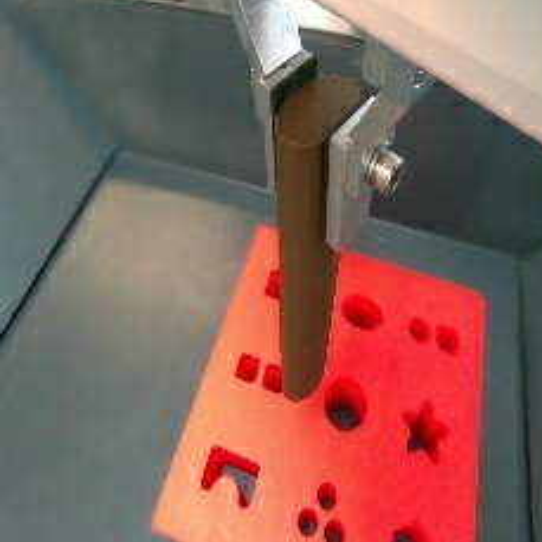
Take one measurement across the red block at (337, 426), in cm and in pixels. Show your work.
True size ≈ 22.8 cm
Opposite edges: (202, 386), (476, 467)
Size in pixels = √((476 − 202)² + (467 − 386)²) = 286 px
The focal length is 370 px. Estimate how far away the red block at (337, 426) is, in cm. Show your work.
Depth = focal length × true size / size in pixels = 370 × 22.8 / 286 = 29.5 cm
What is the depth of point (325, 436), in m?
0.30
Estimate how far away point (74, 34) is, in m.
0.43
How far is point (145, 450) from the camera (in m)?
0.34
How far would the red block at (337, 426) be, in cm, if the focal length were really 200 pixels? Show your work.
Depth = focal length × true size / size in pixels = 200 × 22.8 / 286 = 15.9 cm
